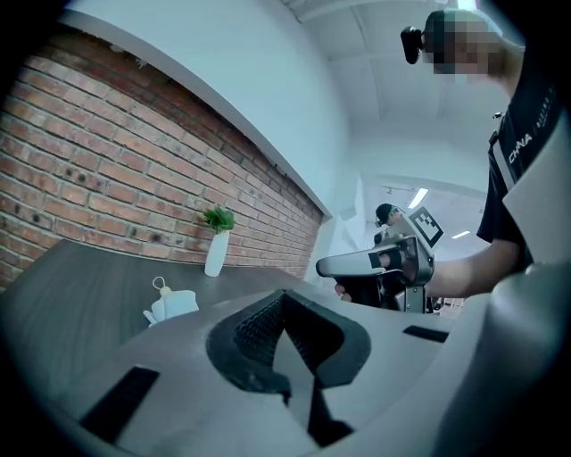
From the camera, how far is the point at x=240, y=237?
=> 754 millimeters.
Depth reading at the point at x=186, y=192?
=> 482 millimeters.
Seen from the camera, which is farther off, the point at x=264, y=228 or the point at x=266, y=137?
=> The point at x=264, y=228.
